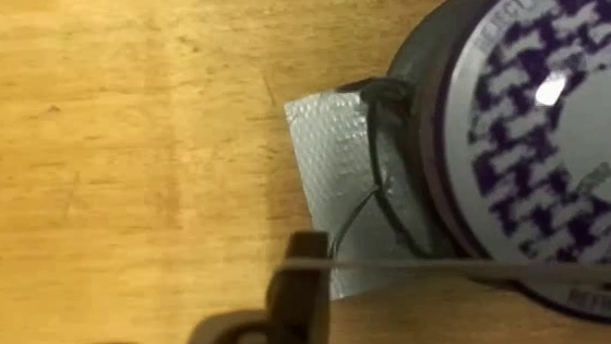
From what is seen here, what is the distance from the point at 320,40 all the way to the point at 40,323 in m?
0.139

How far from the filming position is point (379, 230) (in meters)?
0.273

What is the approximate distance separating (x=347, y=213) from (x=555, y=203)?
14.3 centimetres

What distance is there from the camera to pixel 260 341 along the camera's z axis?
0.117m

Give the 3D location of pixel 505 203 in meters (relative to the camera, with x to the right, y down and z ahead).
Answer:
(0.035, 0.005, 0.135)

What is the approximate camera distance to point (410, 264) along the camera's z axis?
0.875 feet

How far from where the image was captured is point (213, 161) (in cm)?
28.2

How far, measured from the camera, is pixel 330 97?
10.79 inches

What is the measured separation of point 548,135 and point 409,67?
0.136 metres

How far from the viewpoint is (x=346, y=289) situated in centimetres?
27.5

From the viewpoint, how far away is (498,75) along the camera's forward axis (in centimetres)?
13.3

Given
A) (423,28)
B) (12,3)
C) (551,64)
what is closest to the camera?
(551,64)

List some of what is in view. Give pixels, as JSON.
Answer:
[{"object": "pale rubber band", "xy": [400, 264]}]

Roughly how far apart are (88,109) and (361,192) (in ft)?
0.327

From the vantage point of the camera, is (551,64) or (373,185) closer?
(551,64)

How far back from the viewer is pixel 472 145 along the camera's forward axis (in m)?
0.135

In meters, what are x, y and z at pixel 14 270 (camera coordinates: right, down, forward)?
(-0.101, 0.034, 0.295)

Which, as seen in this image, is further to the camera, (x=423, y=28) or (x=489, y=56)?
(x=423, y=28)
